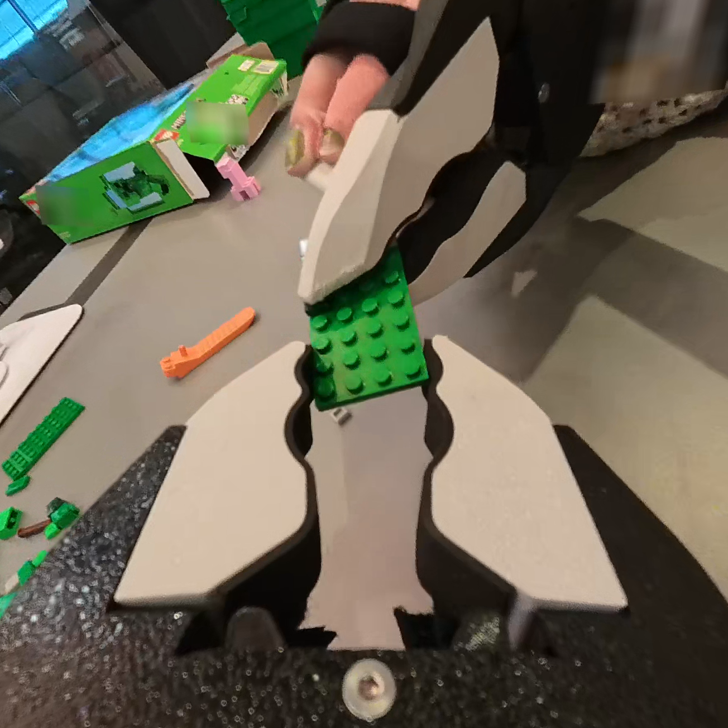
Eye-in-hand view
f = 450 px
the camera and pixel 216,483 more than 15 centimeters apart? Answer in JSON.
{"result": false}
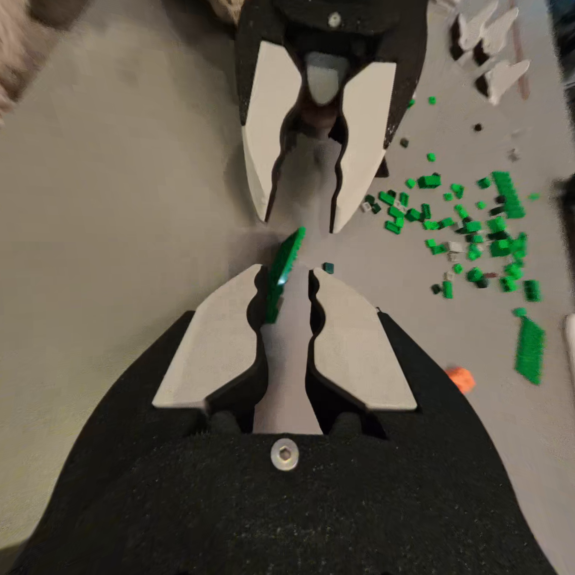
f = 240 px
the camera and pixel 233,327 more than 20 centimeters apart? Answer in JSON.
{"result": false}
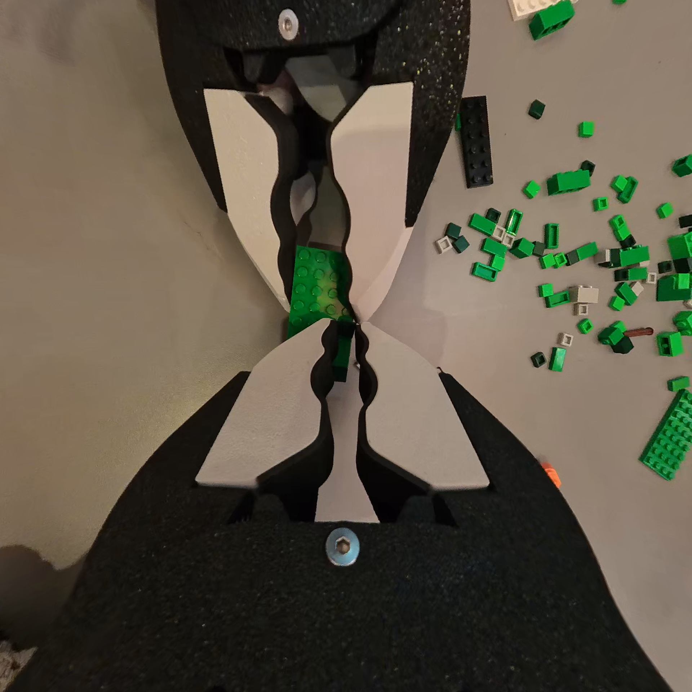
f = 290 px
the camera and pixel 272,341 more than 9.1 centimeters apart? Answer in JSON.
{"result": true}
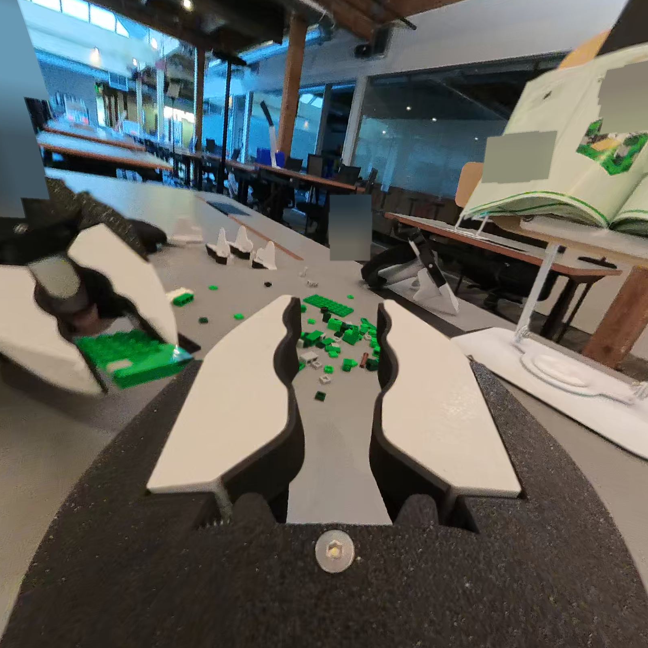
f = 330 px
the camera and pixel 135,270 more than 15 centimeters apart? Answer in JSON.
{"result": true}
